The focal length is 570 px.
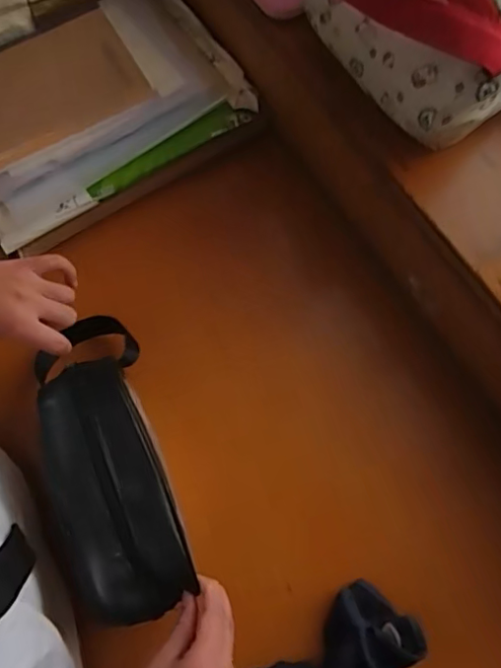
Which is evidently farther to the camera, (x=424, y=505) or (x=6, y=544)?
(x=424, y=505)

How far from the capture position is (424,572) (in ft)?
1.952

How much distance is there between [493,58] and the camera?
1.399 feet

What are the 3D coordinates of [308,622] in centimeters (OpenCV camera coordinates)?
(5.2, 26.8, 55.7)

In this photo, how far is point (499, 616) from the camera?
581 millimetres

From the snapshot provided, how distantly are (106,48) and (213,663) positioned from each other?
0.614m

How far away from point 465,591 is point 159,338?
0.404m

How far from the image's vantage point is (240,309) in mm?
687

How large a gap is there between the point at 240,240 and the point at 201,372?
0.539 feet

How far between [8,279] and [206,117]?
11.70 inches

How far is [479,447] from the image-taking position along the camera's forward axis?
0.639 m

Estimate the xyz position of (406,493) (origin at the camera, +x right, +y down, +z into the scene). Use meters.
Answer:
(0.162, 0.167, 0.628)

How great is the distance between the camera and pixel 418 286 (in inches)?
23.81

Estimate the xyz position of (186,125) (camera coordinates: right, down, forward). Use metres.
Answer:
(-0.072, -0.232, 0.617)

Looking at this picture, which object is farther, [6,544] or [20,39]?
[20,39]

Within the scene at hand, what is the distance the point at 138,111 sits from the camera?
61.2 centimetres

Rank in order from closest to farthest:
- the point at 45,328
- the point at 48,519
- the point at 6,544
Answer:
the point at 6,544, the point at 45,328, the point at 48,519

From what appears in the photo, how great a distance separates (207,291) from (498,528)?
1.299 feet

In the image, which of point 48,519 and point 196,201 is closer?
point 48,519

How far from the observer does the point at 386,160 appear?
0.565 m

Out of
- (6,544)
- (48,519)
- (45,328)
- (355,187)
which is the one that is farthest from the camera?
(355,187)

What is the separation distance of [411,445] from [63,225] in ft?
1.473

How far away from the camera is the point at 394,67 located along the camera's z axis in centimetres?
47.6
